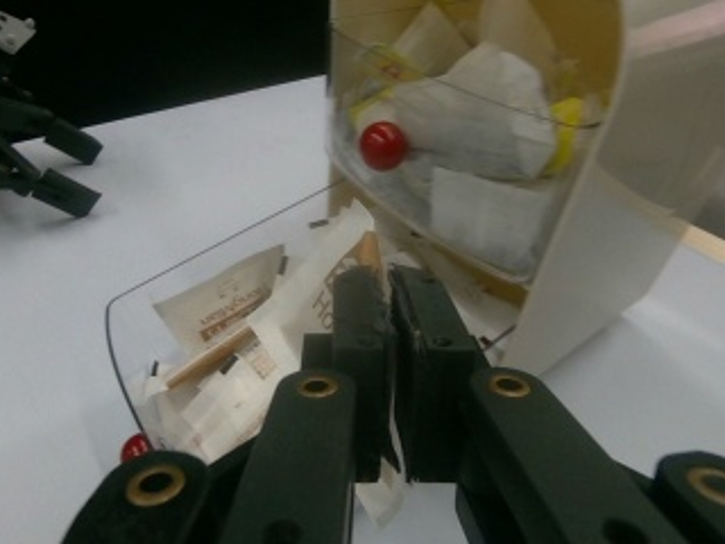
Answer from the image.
the red knob breadth = 1.6 cm
the packets depth from viewpoint = 24.7 cm
est. distance the box located at (640, 171) to the red knob located at (384, 143) = 8.8 cm
